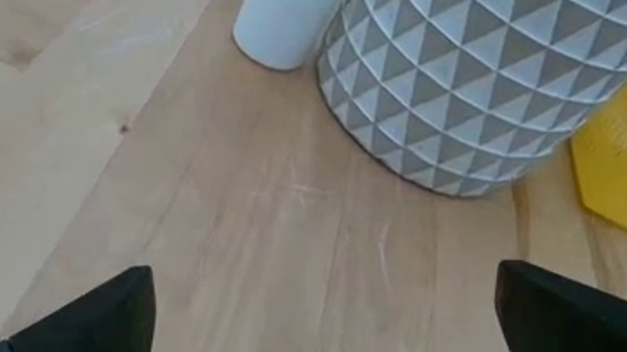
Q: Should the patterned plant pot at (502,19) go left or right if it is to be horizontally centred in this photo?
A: left
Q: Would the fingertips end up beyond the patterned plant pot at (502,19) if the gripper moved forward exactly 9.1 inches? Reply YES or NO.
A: YES
